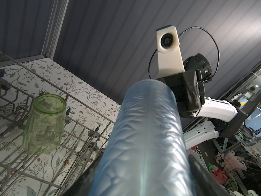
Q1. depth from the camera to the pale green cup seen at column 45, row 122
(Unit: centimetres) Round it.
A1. 24cm

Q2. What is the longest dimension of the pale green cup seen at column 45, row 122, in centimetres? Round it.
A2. 15cm

